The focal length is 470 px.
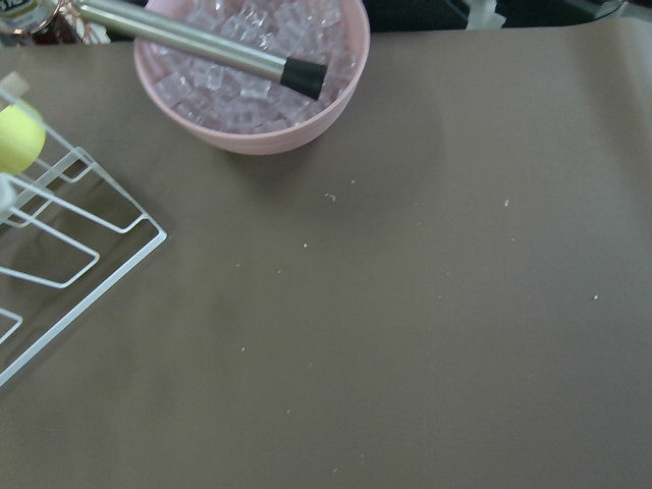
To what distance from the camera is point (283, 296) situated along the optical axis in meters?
0.430

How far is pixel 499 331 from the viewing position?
0.416 meters

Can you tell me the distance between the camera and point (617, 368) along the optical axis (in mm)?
405

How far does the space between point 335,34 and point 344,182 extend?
0.442 feet

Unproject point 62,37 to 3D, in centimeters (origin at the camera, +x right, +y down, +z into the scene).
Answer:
(-28.8, -22.9, 51.4)

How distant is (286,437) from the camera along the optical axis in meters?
0.396

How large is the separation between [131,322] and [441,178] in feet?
1.043

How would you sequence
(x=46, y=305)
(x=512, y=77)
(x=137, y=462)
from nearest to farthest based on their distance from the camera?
(x=137, y=462)
(x=46, y=305)
(x=512, y=77)

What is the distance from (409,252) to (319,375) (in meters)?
0.138

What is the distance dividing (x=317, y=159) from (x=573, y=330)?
28.1cm

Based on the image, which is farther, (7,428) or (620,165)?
(620,165)

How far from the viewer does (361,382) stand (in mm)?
407

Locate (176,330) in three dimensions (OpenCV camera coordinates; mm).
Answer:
(-134, 74, 424)

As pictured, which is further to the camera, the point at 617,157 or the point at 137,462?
the point at 617,157

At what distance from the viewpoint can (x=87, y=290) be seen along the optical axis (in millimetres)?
436

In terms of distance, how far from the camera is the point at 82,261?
1.454ft

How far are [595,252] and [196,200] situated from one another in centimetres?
37.7

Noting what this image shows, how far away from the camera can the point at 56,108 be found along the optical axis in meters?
0.492

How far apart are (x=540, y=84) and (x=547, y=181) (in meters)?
0.109

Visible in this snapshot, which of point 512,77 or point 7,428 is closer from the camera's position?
point 7,428

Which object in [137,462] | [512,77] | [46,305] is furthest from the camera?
[512,77]

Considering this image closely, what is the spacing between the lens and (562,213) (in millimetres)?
445

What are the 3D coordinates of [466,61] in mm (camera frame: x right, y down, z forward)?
(146, -194, 495)
